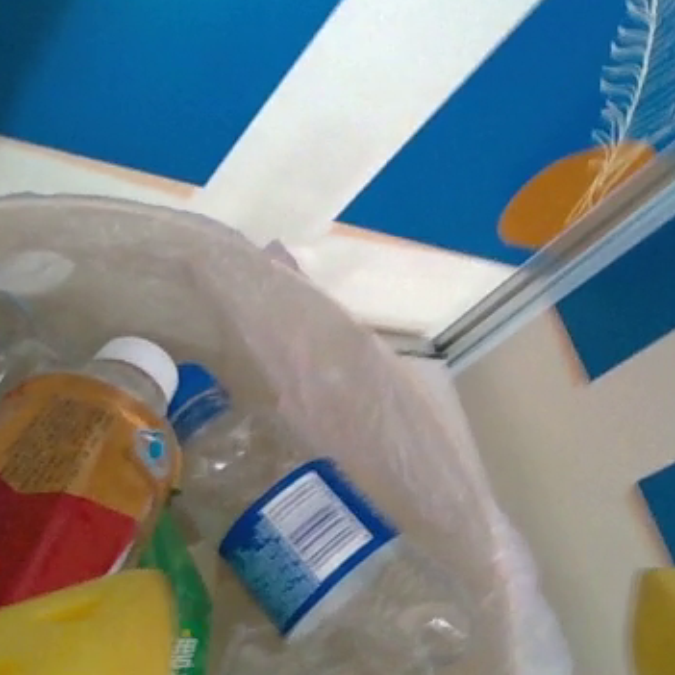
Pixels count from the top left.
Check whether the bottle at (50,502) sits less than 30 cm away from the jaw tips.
Yes.

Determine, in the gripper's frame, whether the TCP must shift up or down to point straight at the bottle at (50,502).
Down.

